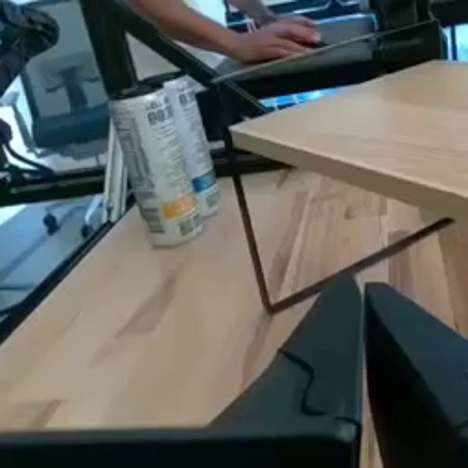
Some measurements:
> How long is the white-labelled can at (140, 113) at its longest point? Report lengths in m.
about 0.158 m
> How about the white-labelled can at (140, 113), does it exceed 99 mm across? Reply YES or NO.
NO
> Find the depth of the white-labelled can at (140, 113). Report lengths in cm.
about 55.8 cm
